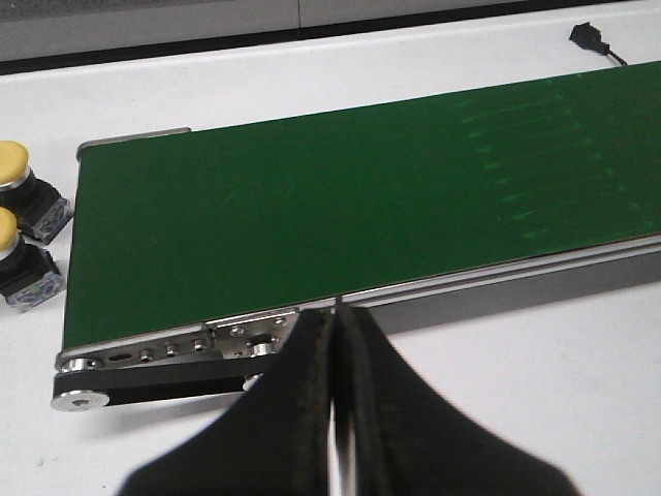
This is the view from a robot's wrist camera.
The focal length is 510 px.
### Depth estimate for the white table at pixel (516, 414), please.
Approx. 32.0 centimetres.

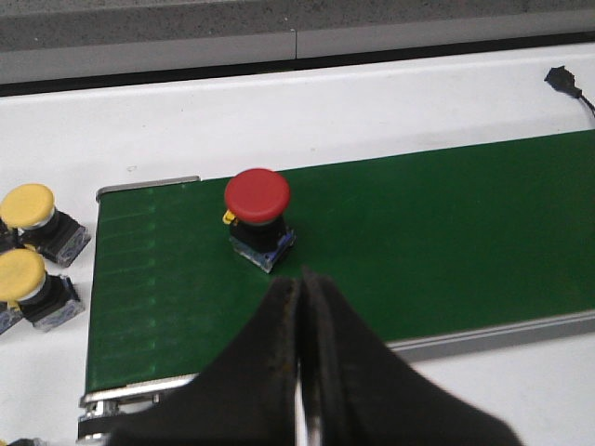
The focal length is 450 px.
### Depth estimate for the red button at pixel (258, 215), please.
Approx. 26.5 centimetres.

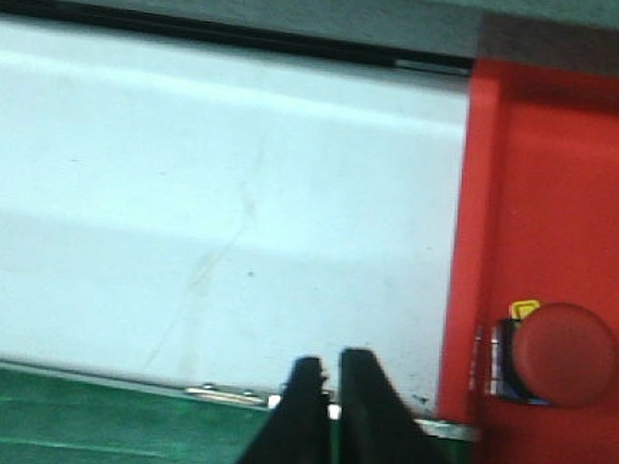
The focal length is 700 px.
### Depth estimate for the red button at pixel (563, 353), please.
Approx. 25.7 centimetres.

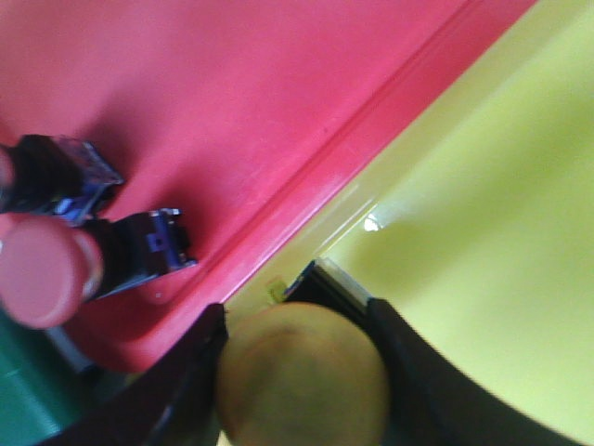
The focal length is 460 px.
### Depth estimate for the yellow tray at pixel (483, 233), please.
Approx. 19.1 centimetres.

